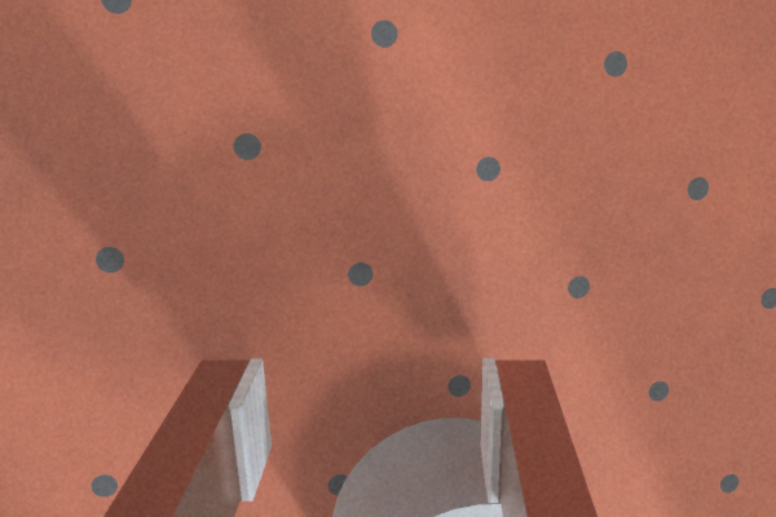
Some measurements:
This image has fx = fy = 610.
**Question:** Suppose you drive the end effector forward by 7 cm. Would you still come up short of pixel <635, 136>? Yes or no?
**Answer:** No

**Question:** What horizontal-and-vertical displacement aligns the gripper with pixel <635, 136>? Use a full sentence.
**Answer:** To center pixel <635, 136> on the tool axis, the gripper moves 5.5 cm right and 4.4 cm up.

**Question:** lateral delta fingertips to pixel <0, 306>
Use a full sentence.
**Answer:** To be in line with pixel <0, 306>, the fingertips should slide 7.3 cm left.

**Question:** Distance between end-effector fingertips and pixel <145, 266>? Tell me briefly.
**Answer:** The distance from the fingertips to pixel <145, 266> is 5.3 cm.

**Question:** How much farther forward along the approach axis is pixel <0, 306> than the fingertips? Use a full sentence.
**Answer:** Along the tool axis, pixel <0, 306> sits beyond the tool tip by 0.8 cm.

